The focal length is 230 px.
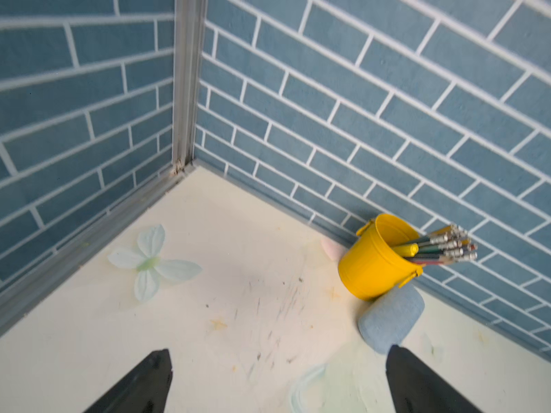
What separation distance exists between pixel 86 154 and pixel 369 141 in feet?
1.34

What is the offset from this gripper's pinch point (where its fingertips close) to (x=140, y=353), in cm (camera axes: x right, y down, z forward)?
(-15.3, 9.9, 16.2)

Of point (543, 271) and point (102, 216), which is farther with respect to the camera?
point (543, 271)

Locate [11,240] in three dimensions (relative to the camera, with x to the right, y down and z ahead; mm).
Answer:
(-307, 37, 272)

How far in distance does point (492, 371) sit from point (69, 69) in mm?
755

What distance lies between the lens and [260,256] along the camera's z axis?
0.39 meters

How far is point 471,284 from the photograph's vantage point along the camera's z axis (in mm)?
457

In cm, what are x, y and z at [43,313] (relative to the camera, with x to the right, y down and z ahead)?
(-25.6, 11.0, 25.3)

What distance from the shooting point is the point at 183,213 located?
0.40 metres

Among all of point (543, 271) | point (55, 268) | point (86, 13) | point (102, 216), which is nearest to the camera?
point (86, 13)

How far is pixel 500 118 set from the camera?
0.998 feet

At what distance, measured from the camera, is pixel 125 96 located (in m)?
0.33

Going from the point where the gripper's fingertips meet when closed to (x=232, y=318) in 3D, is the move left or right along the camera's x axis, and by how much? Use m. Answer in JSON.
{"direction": "left", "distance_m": 0.060}

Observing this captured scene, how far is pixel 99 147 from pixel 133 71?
108 mm

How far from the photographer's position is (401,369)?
7.7 centimetres

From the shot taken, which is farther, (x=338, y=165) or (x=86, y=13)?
(x=338, y=165)

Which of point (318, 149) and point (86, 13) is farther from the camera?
point (318, 149)

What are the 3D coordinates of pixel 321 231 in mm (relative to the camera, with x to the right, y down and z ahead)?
(100, 52, 494)

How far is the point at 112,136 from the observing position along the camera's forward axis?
1.112 ft

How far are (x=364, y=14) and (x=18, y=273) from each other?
0.51m

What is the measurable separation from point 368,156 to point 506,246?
11.08 inches

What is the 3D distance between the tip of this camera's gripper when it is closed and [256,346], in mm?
239

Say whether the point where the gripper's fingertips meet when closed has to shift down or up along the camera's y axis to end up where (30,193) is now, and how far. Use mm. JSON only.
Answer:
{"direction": "up", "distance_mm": 69}

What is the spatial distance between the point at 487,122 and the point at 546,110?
0.187ft

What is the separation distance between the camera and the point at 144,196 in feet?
1.31

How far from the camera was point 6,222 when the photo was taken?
26.1 centimetres

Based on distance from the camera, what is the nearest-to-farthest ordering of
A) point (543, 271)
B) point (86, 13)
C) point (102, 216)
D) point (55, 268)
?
point (86, 13) → point (55, 268) → point (102, 216) → point (543, 271)
